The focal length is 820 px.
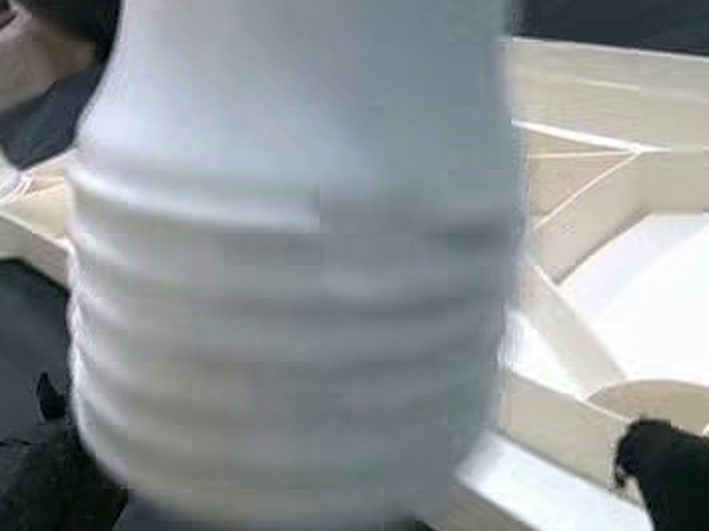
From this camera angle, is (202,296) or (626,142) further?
(626,142)

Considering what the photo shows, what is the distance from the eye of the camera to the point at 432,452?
0.257 ft

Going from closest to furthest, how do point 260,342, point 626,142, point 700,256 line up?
point 260,342
point 700,256
point 626,142

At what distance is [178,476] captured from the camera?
0.076 metres

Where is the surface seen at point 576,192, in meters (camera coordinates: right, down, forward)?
(0.103, -0.033, 0.387)

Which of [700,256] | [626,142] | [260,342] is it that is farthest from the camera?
[626,142]

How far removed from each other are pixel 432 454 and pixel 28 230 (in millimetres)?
457

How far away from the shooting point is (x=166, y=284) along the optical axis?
69 mm

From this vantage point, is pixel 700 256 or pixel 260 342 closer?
pixel 260 342

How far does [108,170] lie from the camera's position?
0.072 meters

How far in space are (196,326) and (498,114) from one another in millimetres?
35

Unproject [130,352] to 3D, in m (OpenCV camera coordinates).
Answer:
(-0.020, 0.008, 0.074)

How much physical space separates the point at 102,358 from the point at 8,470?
1.4cm

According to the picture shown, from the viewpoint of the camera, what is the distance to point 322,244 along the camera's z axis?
0.215 ft

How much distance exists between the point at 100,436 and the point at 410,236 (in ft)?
0.117

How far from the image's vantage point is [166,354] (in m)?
0.071

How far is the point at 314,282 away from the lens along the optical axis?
0.215ft

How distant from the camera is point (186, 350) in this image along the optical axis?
7.0 centimetres

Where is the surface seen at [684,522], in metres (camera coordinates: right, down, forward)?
(0.038, 0.029, 0.092)

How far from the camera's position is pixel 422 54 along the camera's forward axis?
0.240 ft

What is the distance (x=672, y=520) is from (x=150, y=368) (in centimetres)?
6.3

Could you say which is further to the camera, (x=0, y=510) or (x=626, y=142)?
(x=626, y=142)
